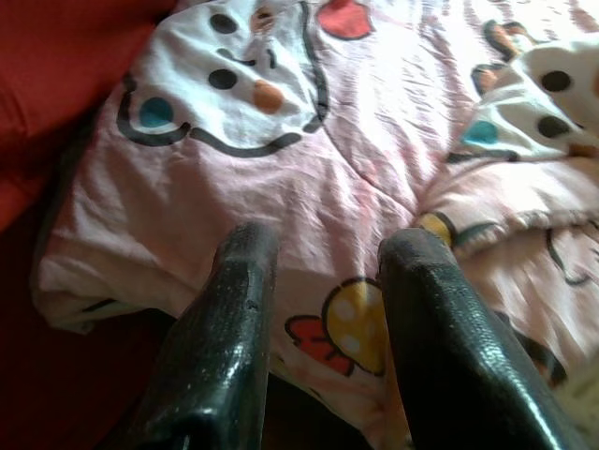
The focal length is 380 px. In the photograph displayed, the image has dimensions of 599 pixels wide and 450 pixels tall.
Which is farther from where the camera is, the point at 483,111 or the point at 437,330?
the point at 483,111

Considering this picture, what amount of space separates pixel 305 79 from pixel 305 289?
18.4 centimetres

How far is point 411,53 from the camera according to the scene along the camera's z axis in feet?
1.241

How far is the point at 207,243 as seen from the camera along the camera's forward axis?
271 mm

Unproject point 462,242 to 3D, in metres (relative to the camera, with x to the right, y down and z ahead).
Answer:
(0.099, 0.011, 0.227)

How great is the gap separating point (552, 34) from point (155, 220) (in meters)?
0.509

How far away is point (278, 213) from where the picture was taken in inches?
10.49

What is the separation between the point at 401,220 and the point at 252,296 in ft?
0.713

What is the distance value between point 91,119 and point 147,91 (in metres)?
0.064

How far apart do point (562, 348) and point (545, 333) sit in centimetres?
1.4

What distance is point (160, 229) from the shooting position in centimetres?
27.6

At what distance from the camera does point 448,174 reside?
26.9 centimetres

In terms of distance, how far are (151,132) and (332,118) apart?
0.143 metres

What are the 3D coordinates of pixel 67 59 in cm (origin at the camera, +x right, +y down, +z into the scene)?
(-15.6, -11.2, 25.3)

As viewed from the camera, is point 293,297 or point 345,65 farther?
point 345,65

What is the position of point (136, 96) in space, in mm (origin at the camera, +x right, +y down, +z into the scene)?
(-127, -100, 291)

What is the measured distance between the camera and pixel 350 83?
33.5 centimetres

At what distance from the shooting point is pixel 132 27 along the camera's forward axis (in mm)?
322

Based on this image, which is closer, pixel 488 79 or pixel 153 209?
pixel 153 209

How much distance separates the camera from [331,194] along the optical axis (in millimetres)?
273

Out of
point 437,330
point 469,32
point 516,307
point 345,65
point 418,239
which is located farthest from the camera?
point 469,32

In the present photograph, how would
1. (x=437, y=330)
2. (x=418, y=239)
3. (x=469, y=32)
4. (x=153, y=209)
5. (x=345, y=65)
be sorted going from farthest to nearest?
(x=469, y=32) → (x=345, y=65) → (x=153, y=209) → (x=418, y=239) → (x=437, y=330)

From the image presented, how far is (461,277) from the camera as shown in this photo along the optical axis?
70mm
